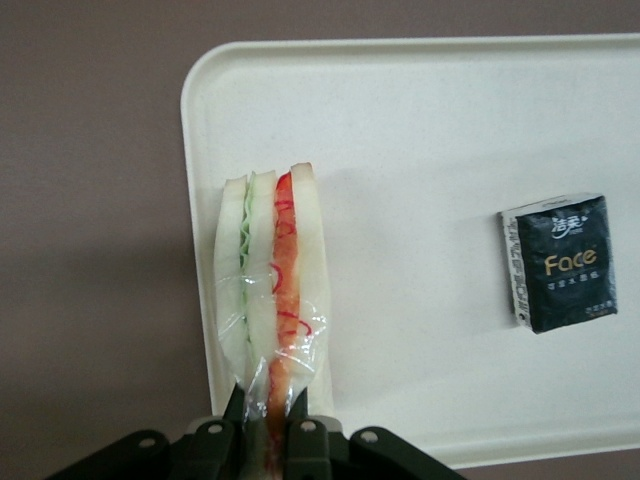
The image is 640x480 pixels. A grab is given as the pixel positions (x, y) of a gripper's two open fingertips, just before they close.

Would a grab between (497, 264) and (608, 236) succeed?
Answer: Yes

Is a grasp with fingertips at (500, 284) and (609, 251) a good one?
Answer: Yes

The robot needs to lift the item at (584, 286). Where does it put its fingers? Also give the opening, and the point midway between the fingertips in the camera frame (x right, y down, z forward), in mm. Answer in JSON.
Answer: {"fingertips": [[495, 280], [613, 247]], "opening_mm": 84, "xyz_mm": [151, 12, 251]}

